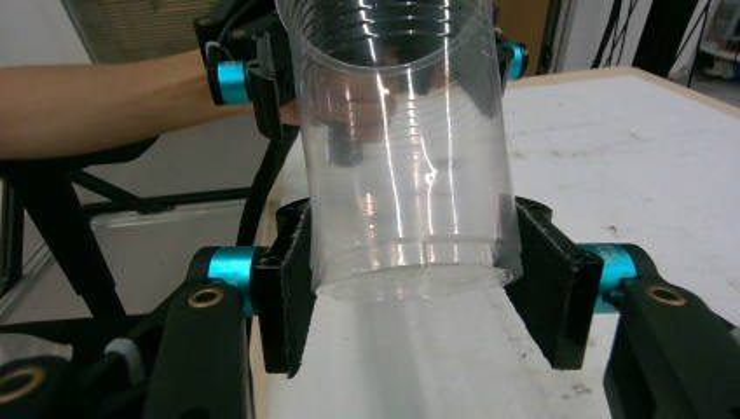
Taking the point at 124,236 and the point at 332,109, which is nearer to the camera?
the point at 332,109

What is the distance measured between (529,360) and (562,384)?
1.9cm

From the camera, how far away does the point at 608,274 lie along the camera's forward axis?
0.074 metres

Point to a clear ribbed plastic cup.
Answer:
[402, 147]

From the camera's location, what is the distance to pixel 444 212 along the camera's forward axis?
0.075 meters

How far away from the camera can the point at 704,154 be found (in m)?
0.364

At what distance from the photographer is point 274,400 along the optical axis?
0.203 metres

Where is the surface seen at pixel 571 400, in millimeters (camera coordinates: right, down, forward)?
(102, 97, 191)

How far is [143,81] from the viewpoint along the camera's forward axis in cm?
33.0

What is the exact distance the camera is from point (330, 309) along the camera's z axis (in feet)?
0.819

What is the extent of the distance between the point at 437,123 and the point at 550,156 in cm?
35.1

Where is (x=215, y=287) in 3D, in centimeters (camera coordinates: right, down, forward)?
(-2.8, 1.4, 6.8)

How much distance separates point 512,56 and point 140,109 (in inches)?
12.83

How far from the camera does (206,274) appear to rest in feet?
0.246

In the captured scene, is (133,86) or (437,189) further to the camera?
(133,86)

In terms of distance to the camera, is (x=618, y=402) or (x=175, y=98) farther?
(x=175, y=98)

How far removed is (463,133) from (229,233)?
137.9cm

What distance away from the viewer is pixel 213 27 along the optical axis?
16.0 cm
